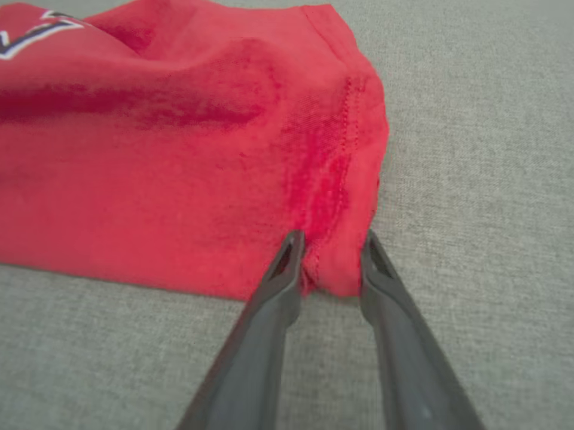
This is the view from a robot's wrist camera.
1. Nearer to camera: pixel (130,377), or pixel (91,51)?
Pixel (130,377)
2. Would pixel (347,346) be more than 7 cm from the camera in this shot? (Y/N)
Y
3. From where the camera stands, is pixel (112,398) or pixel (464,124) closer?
Pixel (112,398)
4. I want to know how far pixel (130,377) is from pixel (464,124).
17.0 cm
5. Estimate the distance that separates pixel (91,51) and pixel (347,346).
15.5 cm
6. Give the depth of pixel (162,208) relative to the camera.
11.9 cm
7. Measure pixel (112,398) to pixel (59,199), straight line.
7.9 cm
